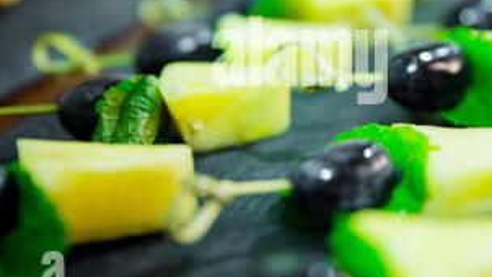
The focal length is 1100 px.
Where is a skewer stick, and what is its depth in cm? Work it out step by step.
Position in the image: (219, 202)
Endpoints: (168, 228), (289, 180)
Size in the image = √((289 - 168)² + (228 - 180)²) = 130 px
Real size ≈ 2.6 cm
Distance = focal length · real size / size in the image = 1100 · 2.6 / 130 = 22.0 cm
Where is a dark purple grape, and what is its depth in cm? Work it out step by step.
Position in the image: (344, 178)
Endpoints: (292, 191), (393, 167)
Size in the image = √((393 - 292)² + (191 - 167)²) = 104 px
Real size ≈ 2.2 cm
Distance = focal length · real size / size in the image = 1100 · 2.2 / 104 = 23.3 cm
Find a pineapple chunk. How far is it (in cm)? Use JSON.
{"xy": [437, 259], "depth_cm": 21.3}
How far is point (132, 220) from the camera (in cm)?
23.8
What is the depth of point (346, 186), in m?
0.229
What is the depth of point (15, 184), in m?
0.234
